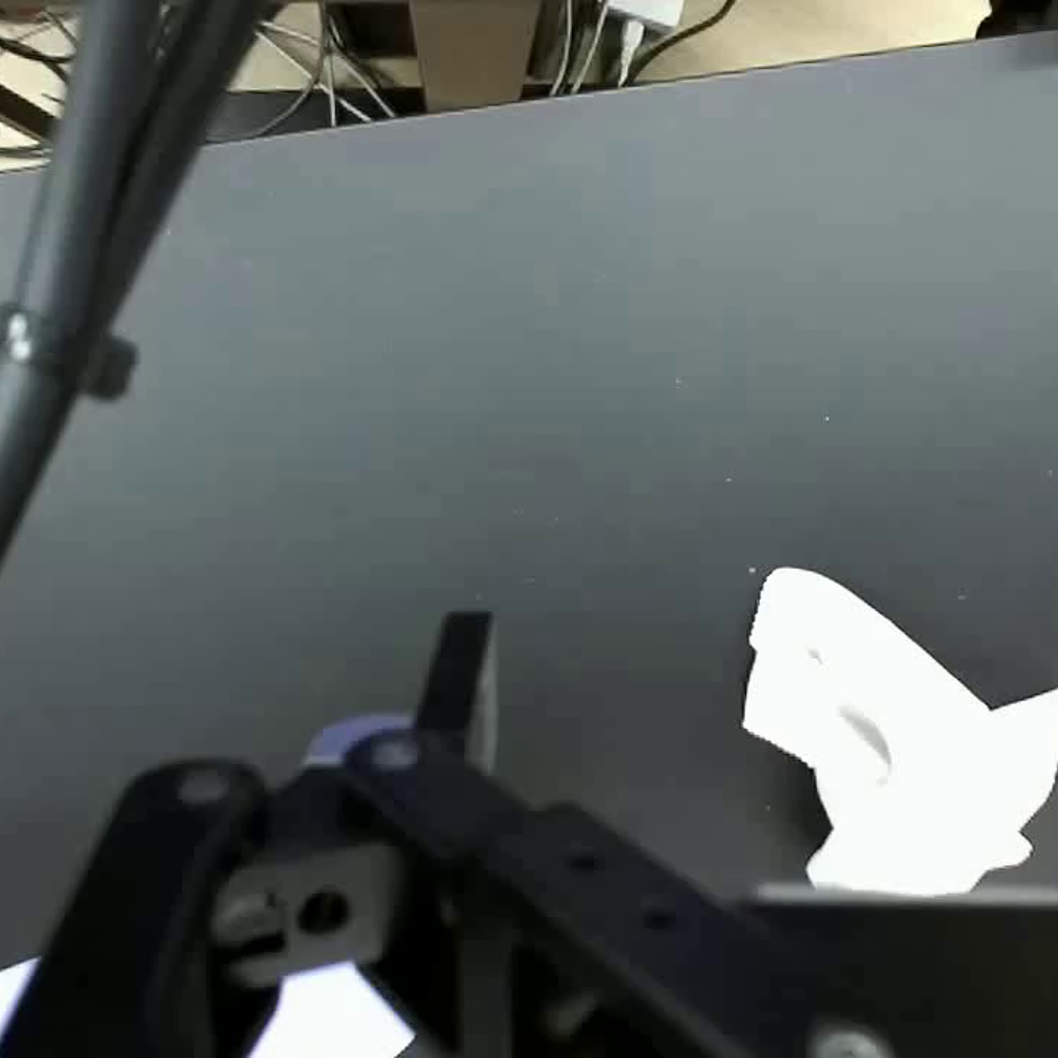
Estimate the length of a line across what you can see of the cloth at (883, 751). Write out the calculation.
Real size ~ 15.7 cm
Opposite edges: (743, 704), (1042, 806)
Apparent size = sqrt((1042 - 743)**2 + (806 - 704)**2) = 316 px
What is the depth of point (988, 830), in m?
0.50
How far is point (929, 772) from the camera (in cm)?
46.8
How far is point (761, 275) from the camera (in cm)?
46.4
